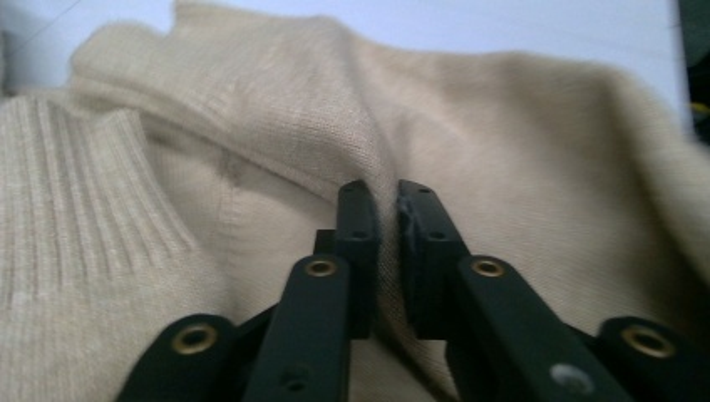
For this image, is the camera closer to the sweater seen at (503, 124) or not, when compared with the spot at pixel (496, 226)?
Nope
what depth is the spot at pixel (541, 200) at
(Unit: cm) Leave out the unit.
13.6
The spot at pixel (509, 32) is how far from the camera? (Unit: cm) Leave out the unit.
17.7
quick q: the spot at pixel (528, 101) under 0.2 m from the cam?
Yep
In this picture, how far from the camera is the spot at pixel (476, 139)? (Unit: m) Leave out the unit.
0.156
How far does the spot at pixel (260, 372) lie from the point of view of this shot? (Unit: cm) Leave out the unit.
4.8
